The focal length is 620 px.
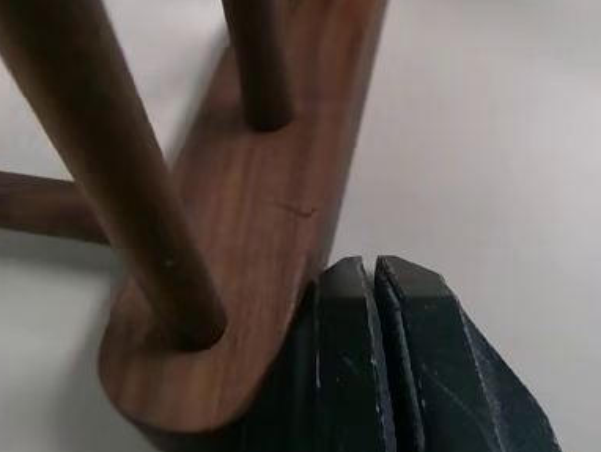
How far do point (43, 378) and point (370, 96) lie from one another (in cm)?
8.2

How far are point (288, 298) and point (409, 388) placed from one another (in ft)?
0.086

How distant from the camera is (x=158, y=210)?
6.6cm

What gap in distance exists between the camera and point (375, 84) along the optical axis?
13.3 cm

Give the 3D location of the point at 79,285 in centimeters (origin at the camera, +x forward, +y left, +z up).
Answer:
(10.7, 3.8, -1.0)

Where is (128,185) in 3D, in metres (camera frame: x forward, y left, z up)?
(0.062, 0.017, 0.004)

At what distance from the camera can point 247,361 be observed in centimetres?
8.1

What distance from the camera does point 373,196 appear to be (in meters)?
0.117

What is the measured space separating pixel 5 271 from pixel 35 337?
0.045 feet

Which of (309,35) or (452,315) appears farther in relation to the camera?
(309,35)

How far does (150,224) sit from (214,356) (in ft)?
0.081

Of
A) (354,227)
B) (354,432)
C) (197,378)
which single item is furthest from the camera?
(354,227)

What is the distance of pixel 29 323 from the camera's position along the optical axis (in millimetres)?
104

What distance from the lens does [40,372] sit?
0.100m

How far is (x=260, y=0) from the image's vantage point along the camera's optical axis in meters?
0.091

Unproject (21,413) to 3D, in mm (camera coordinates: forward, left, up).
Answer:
(97, 43, -29)

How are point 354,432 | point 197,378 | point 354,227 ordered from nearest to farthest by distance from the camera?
point 354,432
point 197,378
point 354,227

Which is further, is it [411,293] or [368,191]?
[368,191]

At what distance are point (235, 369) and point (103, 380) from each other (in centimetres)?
2.0

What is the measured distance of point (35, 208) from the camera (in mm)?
106

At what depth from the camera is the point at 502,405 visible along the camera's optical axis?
0.217 feet

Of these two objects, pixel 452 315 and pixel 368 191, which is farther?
pixel 368 191

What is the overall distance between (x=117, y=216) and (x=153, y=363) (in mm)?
28
